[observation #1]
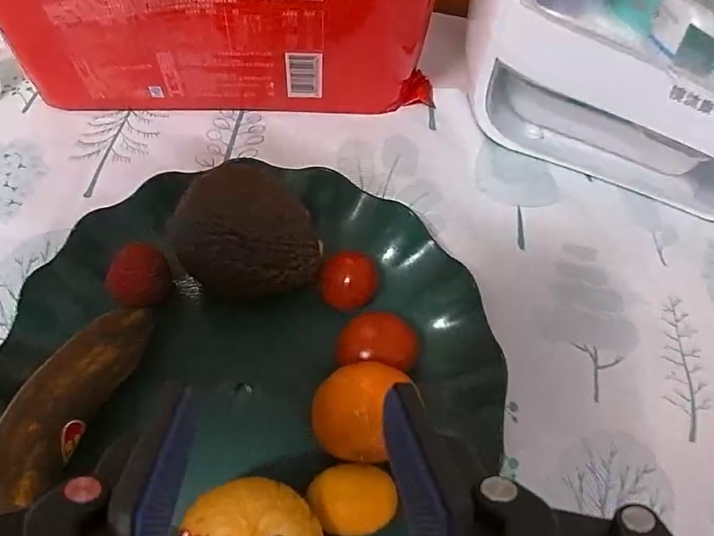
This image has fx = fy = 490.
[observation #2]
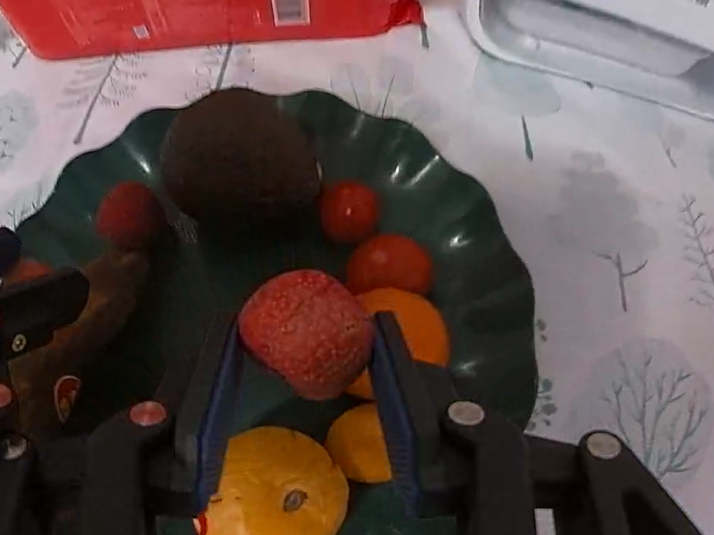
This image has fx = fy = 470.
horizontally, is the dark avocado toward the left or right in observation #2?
left
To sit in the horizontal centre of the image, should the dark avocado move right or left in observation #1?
right
